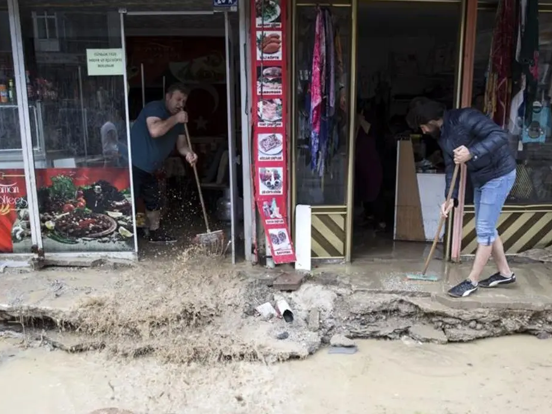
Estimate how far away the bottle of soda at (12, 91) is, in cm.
489.8
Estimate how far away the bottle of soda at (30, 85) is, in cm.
490.2
